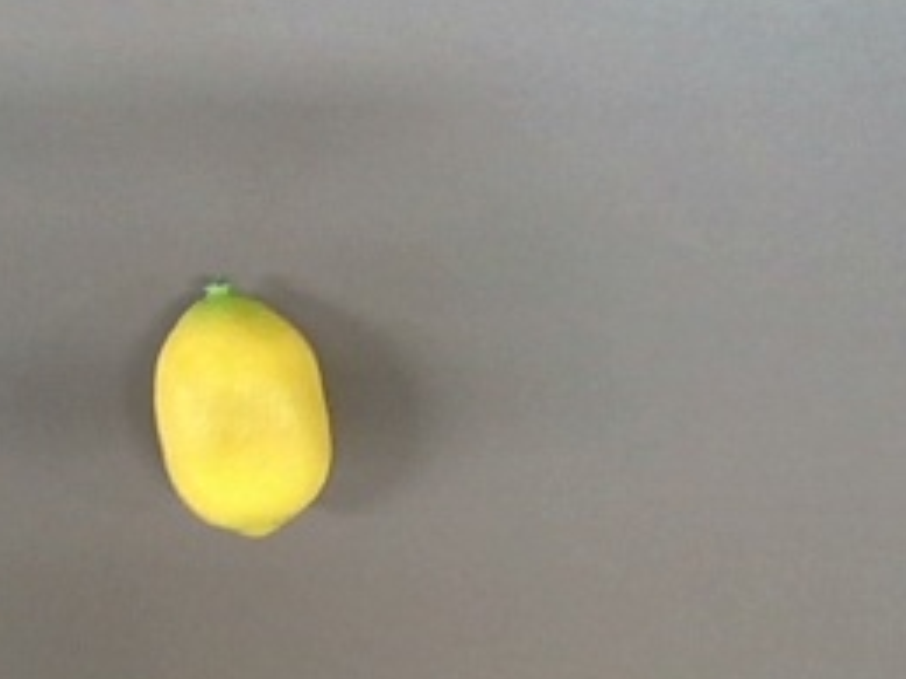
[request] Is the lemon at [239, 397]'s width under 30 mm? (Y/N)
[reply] N
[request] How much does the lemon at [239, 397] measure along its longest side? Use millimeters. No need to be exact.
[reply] I make the lemon at [239, 397] about 90 mm.
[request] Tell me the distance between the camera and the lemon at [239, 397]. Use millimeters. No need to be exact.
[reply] The camera is 464 mm from the lemon at [239, 397].
